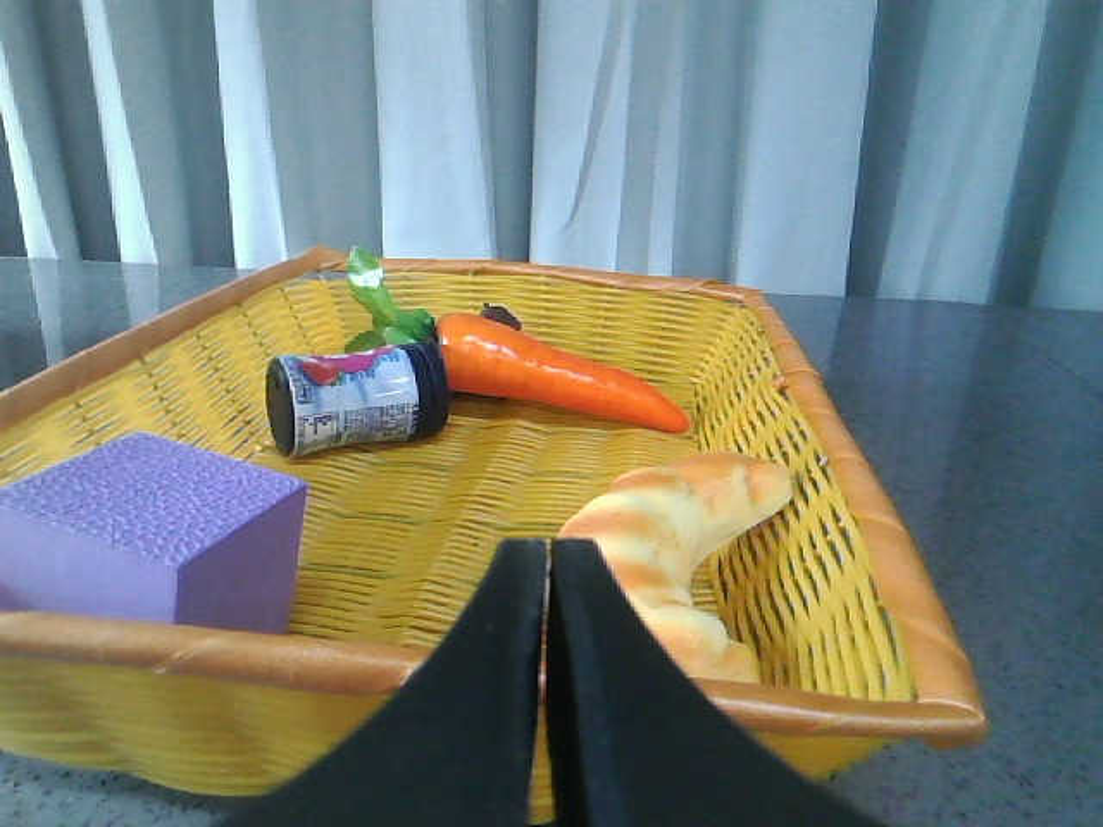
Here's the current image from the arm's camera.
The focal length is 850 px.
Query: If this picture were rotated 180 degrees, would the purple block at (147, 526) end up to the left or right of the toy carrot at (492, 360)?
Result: right
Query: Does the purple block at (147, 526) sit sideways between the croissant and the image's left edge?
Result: yes
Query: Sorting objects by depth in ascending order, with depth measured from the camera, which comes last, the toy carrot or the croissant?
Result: the toy carrot
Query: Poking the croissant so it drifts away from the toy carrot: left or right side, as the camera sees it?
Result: left
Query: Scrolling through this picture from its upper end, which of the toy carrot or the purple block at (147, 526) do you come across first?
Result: the toy carrot
